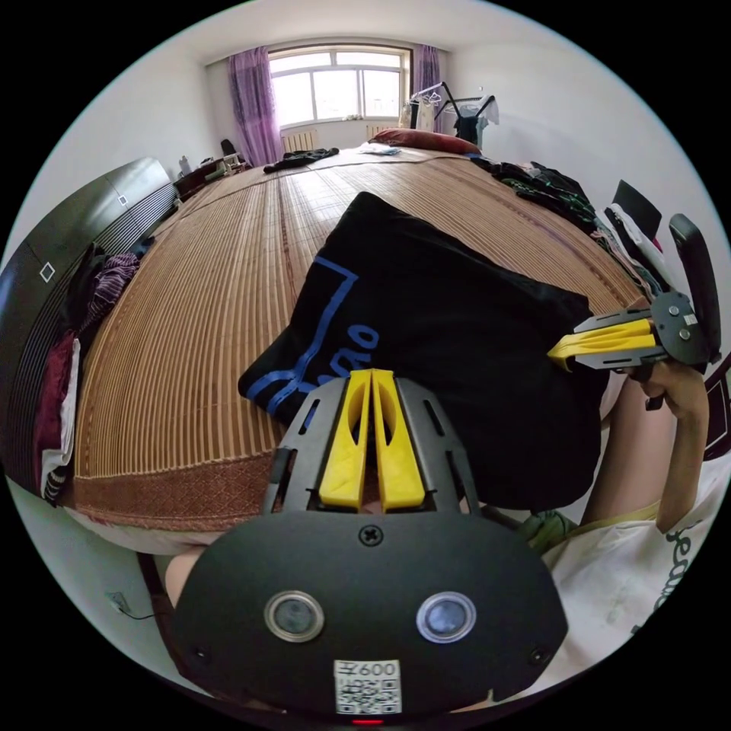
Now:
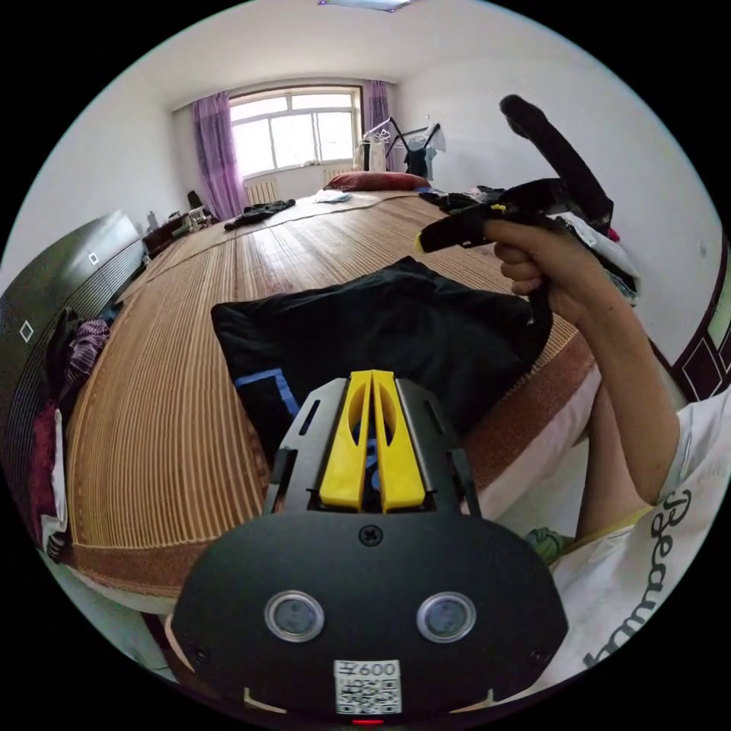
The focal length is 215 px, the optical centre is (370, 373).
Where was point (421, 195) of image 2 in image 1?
[472, 159]
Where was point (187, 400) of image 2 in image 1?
[227, 315]
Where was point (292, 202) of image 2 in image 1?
[336, 151]
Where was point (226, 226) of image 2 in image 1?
[265, 169]
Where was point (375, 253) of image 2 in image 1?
[427, 202]
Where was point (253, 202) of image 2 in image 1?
[290, 150]
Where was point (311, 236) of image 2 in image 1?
[360, 180]
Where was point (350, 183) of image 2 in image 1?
[398, 139]
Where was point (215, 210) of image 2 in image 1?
[249, 158]
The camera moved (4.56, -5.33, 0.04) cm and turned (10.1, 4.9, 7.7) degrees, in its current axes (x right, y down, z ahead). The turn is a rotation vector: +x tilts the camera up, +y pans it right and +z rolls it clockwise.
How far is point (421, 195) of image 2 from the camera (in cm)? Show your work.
Match in image 1: (472, 159)
Lens distortion: too large to triangulate
Depth by eye ~ 106.1 cm
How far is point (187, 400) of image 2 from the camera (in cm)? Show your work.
Match in image 1: (227, 315)
Lens distortion: too large to triangulate
Depth by eye ~ 27.9 cm
